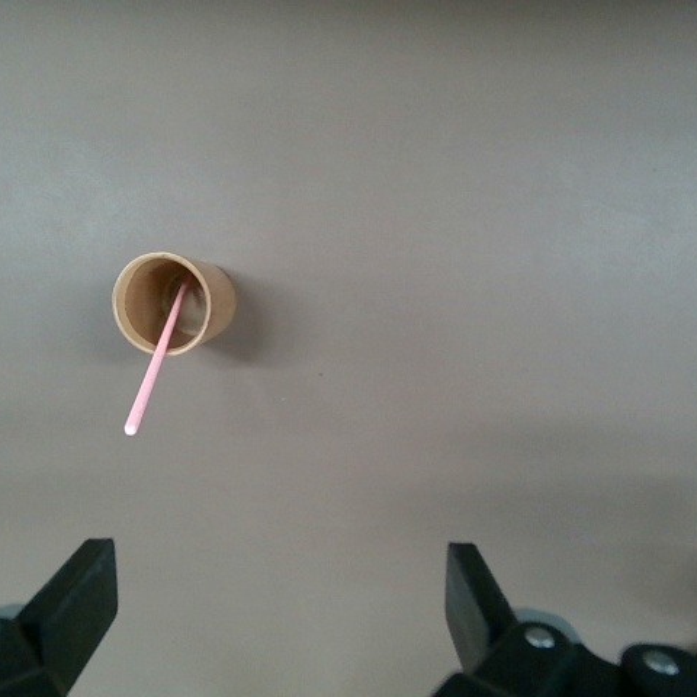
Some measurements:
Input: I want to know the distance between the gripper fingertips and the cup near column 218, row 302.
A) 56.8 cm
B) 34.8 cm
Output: B
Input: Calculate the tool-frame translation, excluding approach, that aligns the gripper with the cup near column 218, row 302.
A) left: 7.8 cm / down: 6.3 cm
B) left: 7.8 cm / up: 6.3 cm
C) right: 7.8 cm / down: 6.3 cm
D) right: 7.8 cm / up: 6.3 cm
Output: B
